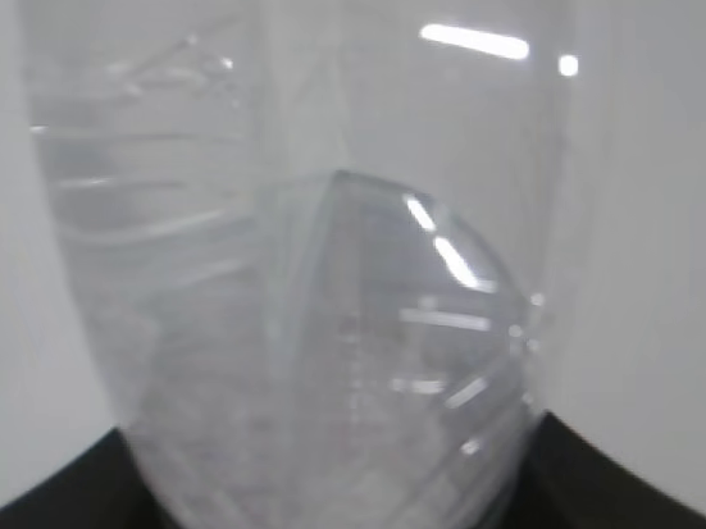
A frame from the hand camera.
What's the camera's distance to the spot at pixel x=674, y=259, in centimetres?
About 33 cm
For this image, determine the depth of the spot at pixel x=660, y=305. Use centimetres.
About 33 cm
Estimate the distance that separates the spot at pixel x=674, y=374 and the spot at pixel x=674, y=259. Use centimetres.
About 6 cm
How far does the camera sit from the spot at pixel x=1, y=255, in centimetres?
About 32 cm
Depth to the spot at pixel x=640, y=95, please. Use centimetres.
About 35 cm
Depth estimate for the spot at pixel x=631, y=155, please. Use centimetres.
About 34 cm
Find the distance between the spot at pixel x=674, y=374 and the camera. Use centimetres.
About 33 cm
